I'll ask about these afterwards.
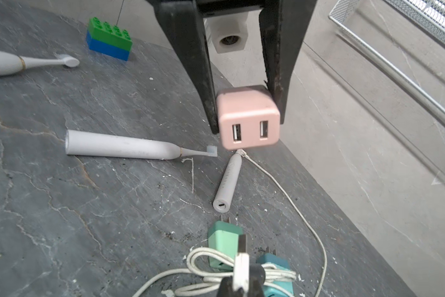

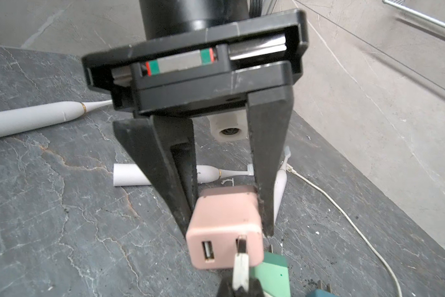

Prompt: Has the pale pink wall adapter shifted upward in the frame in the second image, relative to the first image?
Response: No.

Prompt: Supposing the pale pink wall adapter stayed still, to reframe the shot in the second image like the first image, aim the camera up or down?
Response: Down.

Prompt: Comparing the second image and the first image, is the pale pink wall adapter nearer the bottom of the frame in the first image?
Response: No.

